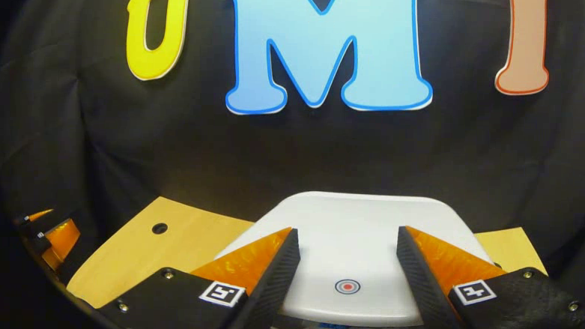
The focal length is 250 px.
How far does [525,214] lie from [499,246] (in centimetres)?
12.3

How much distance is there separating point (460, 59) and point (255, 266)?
1.288 feet

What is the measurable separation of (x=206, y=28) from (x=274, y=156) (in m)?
0.307

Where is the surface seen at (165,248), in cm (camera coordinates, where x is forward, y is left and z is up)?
(54.9, 35.9, -26.8)

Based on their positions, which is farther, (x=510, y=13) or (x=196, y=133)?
(x=196, y=133)

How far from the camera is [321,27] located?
11.39 inches

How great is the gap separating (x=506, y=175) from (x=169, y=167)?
0.835 meters

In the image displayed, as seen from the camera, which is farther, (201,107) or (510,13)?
(201,107)

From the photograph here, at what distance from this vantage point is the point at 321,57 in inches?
12.32

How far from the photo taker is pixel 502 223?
41.5 cm

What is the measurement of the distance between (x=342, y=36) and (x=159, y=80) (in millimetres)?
411

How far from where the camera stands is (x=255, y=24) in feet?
1.028

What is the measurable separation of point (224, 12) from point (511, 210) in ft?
2.600

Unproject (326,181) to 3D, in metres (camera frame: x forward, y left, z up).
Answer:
(0.460, -0.066, -0.039)

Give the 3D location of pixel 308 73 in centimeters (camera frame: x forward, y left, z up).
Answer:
(33.3, -2.1, 15.2)

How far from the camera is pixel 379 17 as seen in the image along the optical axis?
0.856 ft

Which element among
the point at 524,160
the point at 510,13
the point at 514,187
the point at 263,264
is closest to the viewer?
the point at 263,264

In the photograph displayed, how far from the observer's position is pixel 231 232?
23.80 inches

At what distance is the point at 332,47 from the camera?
0.301 meters

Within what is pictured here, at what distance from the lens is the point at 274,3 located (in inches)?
11.31

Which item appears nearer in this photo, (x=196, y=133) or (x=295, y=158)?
(x=295, y=158)

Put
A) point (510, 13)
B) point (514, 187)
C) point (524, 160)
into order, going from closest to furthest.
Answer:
point (510, 13) < point (524, 160) < point (514, 187)

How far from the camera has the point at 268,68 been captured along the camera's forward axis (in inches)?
13.64
